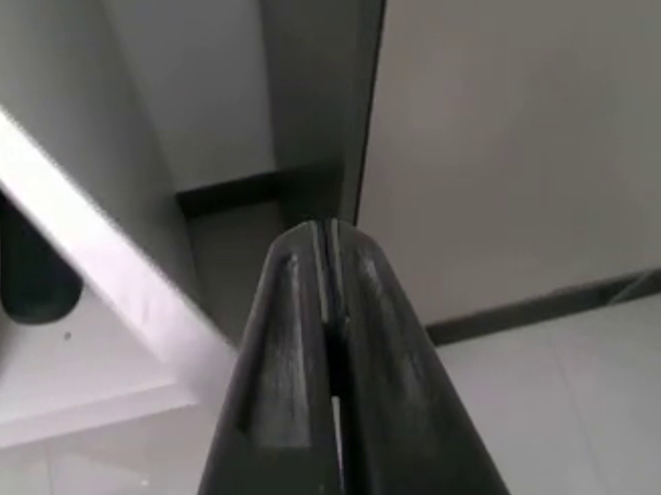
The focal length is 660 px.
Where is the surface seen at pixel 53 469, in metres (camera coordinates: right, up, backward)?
(-0.390, -0.312, -0.877)

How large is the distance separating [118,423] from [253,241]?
0.347 meters

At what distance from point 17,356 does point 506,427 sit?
67.6 cm

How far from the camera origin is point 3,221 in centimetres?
59.7

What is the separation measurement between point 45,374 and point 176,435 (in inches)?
8.32

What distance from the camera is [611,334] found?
101.9cm

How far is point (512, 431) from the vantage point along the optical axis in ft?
3.111

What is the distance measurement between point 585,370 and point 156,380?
0.616 metres

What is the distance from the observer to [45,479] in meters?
0.877

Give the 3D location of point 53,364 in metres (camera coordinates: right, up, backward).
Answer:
(-0.351, -0.148, -0.796)

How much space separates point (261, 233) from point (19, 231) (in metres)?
0.498

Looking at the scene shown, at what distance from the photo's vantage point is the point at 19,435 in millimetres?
868

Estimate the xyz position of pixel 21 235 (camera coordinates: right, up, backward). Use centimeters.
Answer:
(-29.0, 1.2, -59.1)

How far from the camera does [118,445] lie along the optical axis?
35.00 inches

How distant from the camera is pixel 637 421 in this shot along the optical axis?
0.968 metres

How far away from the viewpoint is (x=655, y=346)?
1.007 metres

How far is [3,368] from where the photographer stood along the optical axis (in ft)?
2.600

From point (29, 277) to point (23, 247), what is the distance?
0.029 metres
